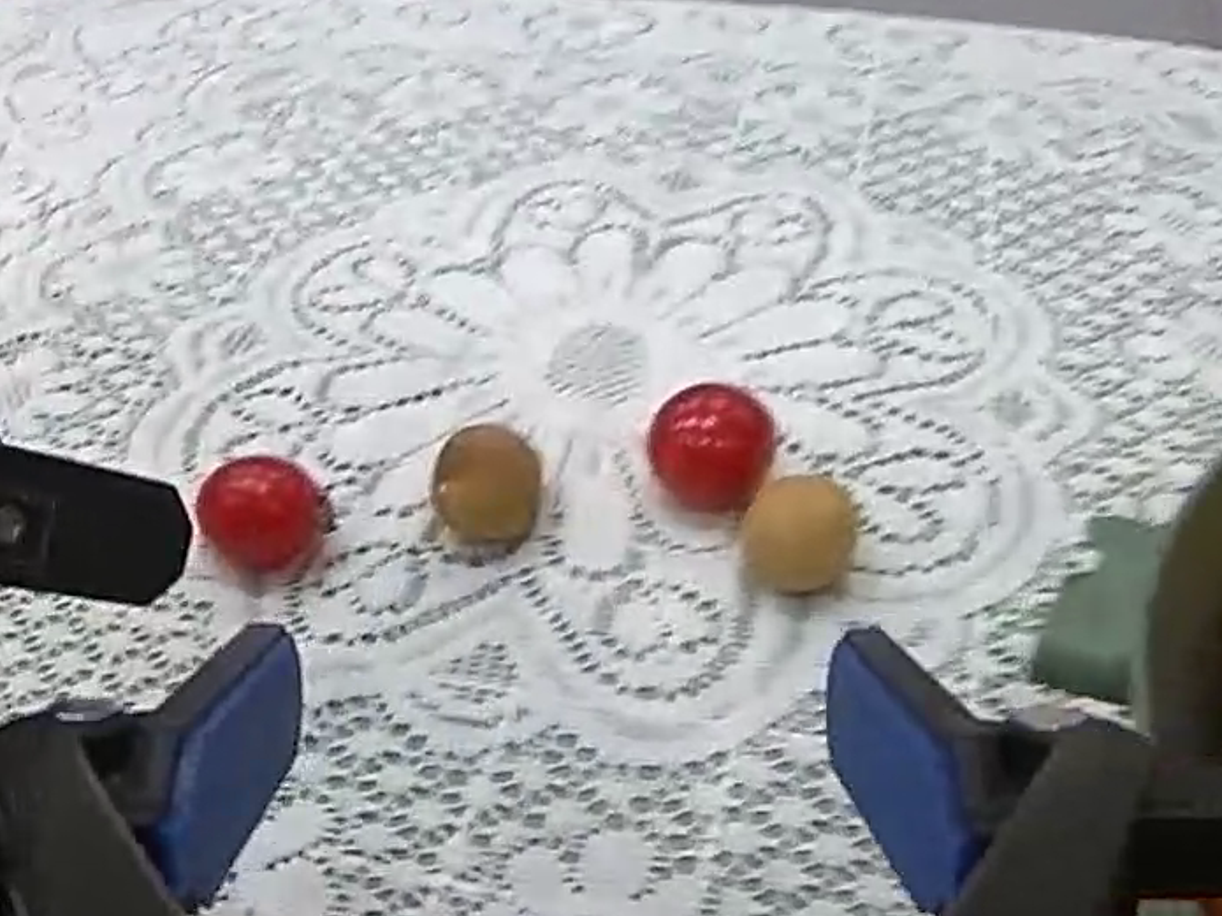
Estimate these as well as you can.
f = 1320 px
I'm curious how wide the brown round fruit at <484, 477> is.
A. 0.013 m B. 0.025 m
B

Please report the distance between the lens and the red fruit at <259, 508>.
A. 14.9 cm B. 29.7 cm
B

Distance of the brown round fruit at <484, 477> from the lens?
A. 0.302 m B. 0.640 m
A

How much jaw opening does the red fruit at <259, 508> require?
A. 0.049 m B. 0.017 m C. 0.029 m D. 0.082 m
C

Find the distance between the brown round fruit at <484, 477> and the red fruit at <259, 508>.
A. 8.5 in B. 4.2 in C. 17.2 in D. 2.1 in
D

